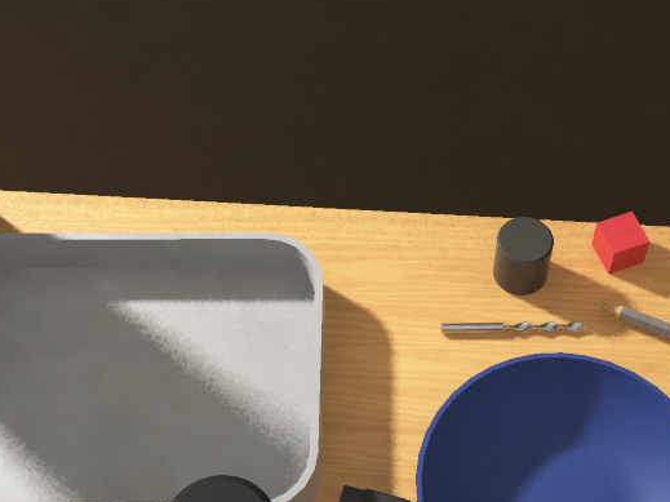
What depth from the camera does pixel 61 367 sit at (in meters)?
0.788

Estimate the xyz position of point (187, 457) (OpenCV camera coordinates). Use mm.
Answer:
(-83, 117, 754)

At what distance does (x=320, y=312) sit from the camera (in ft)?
2.511

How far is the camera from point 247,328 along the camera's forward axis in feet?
2.620

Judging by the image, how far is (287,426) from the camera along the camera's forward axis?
76.3 centimetres

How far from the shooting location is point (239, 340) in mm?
794

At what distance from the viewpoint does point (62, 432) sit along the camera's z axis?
2.511ft

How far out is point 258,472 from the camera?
0.748 metres

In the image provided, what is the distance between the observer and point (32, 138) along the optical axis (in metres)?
1.346

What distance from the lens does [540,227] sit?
31.04 inches
